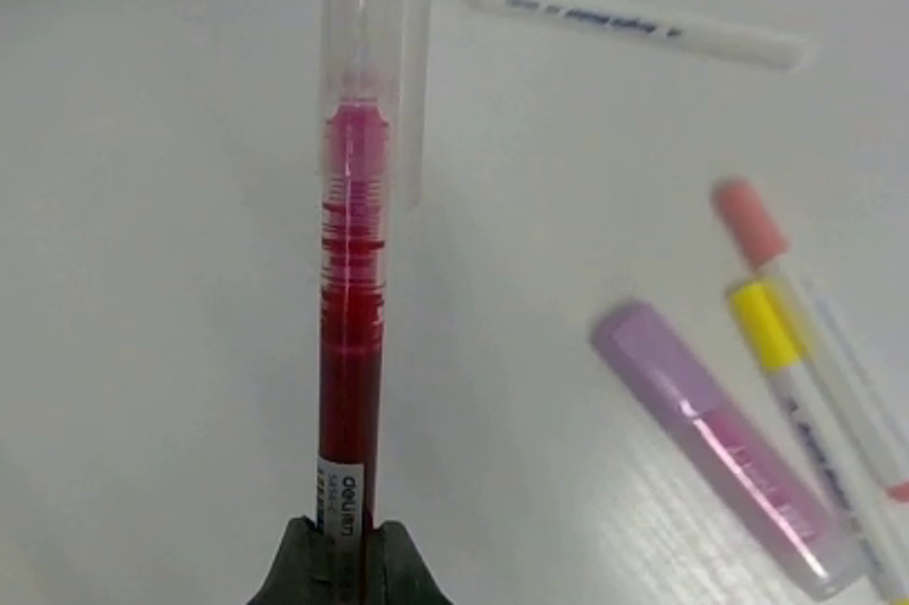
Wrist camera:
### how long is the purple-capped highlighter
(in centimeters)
12.2

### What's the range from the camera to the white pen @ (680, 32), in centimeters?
31.7

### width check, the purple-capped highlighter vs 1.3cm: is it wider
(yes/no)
yes

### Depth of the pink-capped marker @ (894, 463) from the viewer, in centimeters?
28.8

